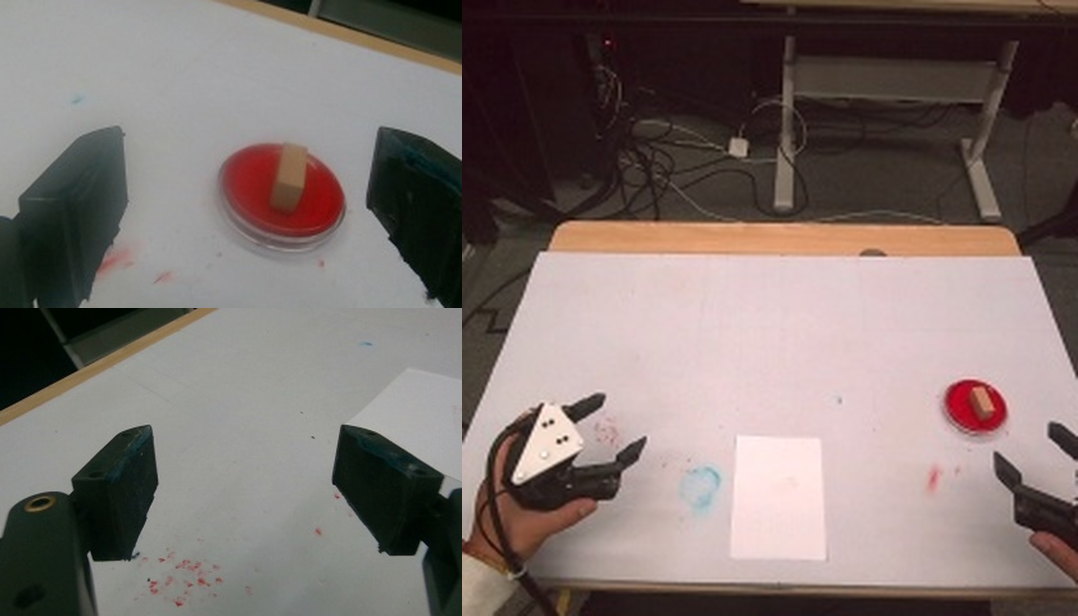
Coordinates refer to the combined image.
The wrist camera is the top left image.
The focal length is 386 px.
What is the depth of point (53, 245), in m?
0.066
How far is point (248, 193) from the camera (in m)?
0.230
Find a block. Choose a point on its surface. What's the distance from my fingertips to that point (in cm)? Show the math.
Where the fingertips would meet: pixel (247, 164), depth ≈ 11.2 cm
Block: pixel (289, 176), depth ≈ 21.2 cm
Forward = object depth − fingertip depth = 21.2 − 11.2 = 10.0 cm
Right of the fingertips ≈ 3.1 cm
Down from the fingertips ≈ 1.3 cm
Total distance = √(forward² + right² + down²) = √(10.0² + 3.1² + 1.3²) = 10.5 cm
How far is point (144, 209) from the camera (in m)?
0.229
